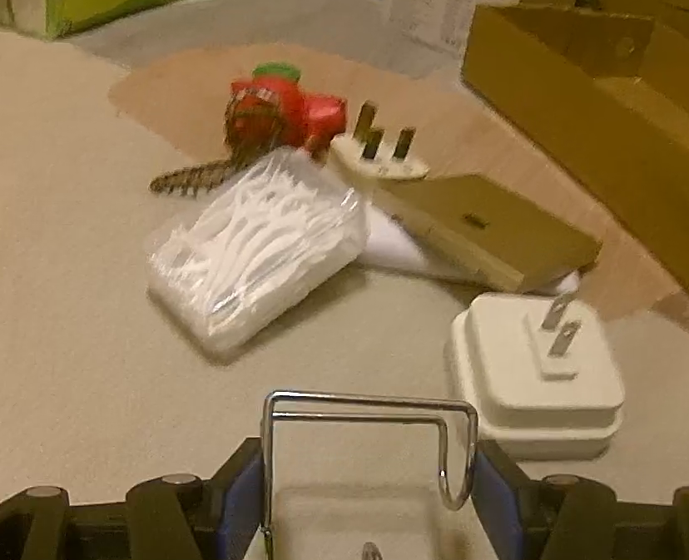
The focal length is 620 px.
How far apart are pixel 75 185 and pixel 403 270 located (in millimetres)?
185

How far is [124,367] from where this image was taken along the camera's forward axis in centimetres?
23.3

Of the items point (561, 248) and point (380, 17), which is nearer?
point (561, 248)

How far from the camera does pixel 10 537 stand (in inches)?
3.13

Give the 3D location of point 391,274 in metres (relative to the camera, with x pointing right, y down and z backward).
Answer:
(0.022, -0.003, -0.289)

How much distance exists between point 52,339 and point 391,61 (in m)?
0.350

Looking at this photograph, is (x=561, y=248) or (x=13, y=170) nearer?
(x=561, y=248)

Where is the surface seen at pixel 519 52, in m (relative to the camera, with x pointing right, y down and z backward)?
(0.117, -0.154, -0.387)

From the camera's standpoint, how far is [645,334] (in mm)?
276

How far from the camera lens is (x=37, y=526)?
79 millimetres

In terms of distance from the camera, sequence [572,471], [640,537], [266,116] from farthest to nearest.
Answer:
[266,116] > [572,471] > [640,537]

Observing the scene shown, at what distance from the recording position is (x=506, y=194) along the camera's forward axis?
0.325 metres

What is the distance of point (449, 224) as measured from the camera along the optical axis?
27.4 centimetres

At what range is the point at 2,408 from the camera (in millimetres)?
209

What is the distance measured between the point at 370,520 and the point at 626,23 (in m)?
0.489

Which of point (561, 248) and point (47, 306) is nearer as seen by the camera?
point (47, 306)

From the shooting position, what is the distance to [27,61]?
1.440 feet

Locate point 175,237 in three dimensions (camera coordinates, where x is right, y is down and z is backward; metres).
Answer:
(-0.070, -0.018, -0.251)

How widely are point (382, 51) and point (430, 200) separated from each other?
0.252 meters

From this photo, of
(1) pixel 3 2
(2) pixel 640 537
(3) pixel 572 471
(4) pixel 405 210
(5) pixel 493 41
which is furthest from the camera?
(1) pixel 3 2

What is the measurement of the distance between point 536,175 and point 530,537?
0.313 m

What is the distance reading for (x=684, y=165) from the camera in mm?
285

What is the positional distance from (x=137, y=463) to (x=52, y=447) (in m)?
0.034
